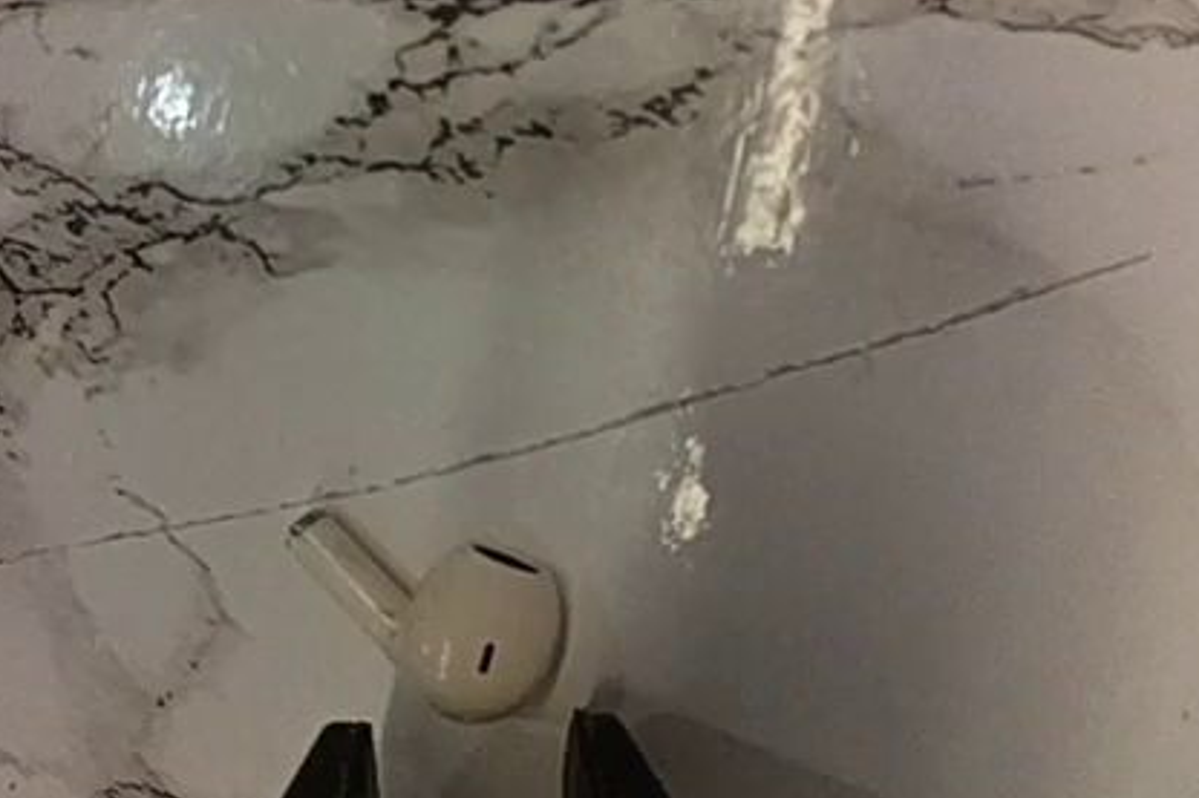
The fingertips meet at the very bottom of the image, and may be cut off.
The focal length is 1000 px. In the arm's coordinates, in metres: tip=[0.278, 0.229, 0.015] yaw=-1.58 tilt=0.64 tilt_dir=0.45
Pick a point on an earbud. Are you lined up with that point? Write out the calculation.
Earbud: pixel (477, 635)
Where the gripper would land if lowered vertically: (492, 741)
Error right in the picture ≈ 0.000 m
Error up in the picture ≈ 0.013 m
Picture right, in the arm's axes = (cos(yaw), sin(yaw)) = (cos(-1.58), sin(-1.58)) = (-0.009, -1.000)
Picture up, in the arm's axes = (-sin(yaw), cos(yaw)) = (1.000, -0.009)
Move = error right × picture right + error up × picture up = 0.000 × (-0.009, -1.000) + 0.013 × (1.000, -0.009) = (0.013, 0.000) m
Target = tip + move = (0.278, 0.229) + (0.013, 0.000) = (0.291, 0.229) m
Distance to move = √(0.013² + 0.000²) = 0.013 m
Lined up (within 0.02 m)? 0.013 < 0.02, so yes
